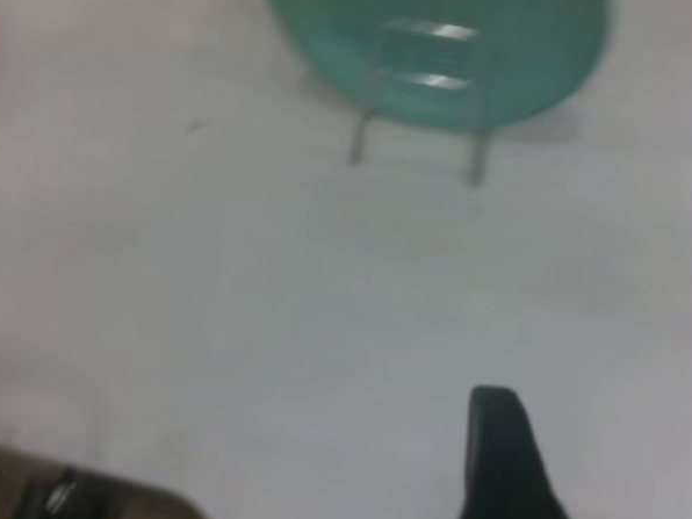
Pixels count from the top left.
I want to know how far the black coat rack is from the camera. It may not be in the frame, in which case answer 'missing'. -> missing
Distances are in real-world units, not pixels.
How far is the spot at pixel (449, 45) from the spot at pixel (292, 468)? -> 11.5 inches.
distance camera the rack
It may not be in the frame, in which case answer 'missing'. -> 19.5 inches.
